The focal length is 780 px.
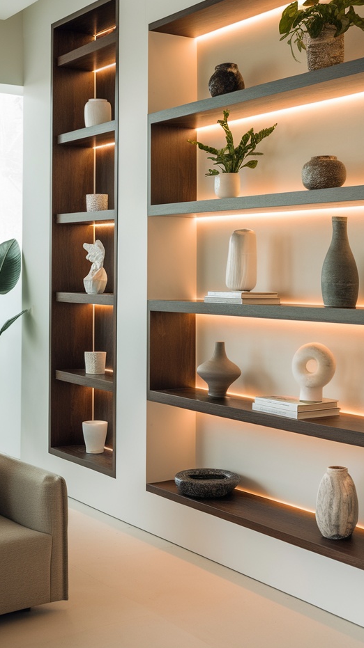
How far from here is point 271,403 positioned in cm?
325

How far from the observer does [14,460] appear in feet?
11.0

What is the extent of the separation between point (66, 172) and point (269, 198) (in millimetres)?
2025

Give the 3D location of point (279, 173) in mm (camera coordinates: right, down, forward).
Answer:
(449, -691, 3554)

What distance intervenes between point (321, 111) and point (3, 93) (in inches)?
113

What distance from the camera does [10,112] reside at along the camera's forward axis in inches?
228

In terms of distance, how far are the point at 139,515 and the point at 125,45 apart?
248 centimetres

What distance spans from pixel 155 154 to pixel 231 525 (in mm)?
1843

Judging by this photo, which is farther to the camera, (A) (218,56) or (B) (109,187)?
(B) (109,187)

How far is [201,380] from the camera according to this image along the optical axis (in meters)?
4.13

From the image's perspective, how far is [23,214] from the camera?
5.28 meters

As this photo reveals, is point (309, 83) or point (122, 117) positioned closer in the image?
point (309, 83)

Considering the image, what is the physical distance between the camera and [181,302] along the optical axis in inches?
148

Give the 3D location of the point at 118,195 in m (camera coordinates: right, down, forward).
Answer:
(-0.35, -0.70, 4.24)

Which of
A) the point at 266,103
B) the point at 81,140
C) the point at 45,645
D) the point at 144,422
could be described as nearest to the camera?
the point at 45,645

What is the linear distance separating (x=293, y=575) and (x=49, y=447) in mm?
2135

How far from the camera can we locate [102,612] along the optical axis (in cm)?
312

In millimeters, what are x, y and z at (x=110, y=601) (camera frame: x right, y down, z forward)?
(-284, 1108, 3230)

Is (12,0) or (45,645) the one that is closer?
(45,645)

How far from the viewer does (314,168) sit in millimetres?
3066

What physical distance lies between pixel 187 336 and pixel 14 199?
7.68ft

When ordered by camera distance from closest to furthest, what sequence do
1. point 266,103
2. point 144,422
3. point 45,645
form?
1. point 45,645
2. point 266,103
3. point 144,422

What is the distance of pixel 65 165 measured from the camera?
4.90m
